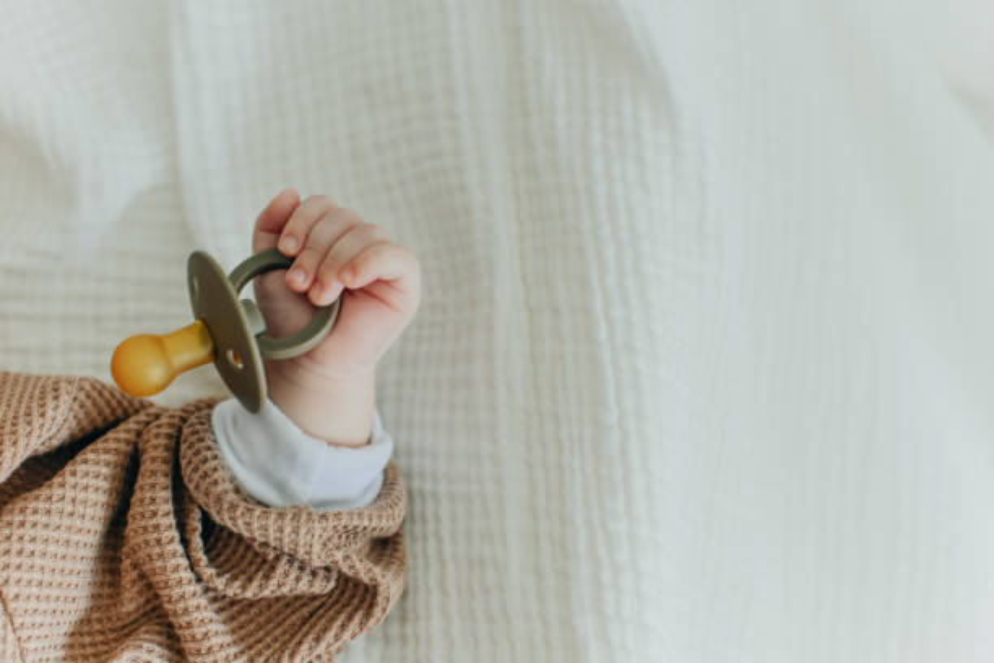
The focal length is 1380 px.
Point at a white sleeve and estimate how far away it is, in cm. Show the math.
Location: (298, 460)
Edges: (215, 436), (382, 483)
Apparent span = sqrt((382 - 215)^2 + (483 - 436)^2) = 173 px
Real span ≈ 4.9 cm
Distance = focal length * real span / apparent span = 1380 * 4.9 / 173 = 39.1 cm
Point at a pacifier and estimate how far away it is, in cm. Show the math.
Location: (218, 333)
Edges: (111, 374), (338, 299)
Apparent span = sqrt((338 - 111)^2 + (374 - 299)^2) = 239 px
Real span ≈ 5.7 cm
Distance = focal length * real span / apparent span = 1380 * 5.7 / 239 = 32.9 cm
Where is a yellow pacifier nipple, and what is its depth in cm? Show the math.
Location: (159, 358)
Edges: (114, 376), (210, 338)
Apparent span = sqrt((210 - 114)^2 + (376 - 338)^2) = 103 px
Real span ≈ 2.4 cm
Distance = focal length * real span / apparent span = 1380 * 2.4 / 103 = 32.2 cm
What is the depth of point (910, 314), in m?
0.45
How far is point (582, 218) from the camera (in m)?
0.42
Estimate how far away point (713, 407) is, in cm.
42.9
